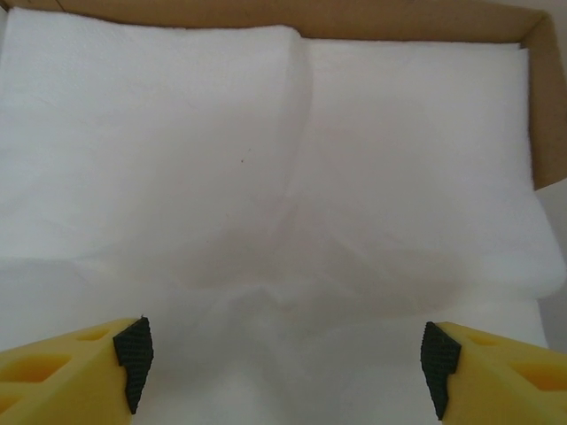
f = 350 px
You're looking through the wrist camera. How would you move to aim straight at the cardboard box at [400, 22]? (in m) Translate 0.046 metres right and 0.078 metres up.
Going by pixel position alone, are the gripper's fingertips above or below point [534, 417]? The gripper's fingertips appear above point [534, 417] in the camera image.
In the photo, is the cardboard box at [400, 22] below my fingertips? No.
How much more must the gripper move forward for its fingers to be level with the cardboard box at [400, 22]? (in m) Still 0.092 metres.
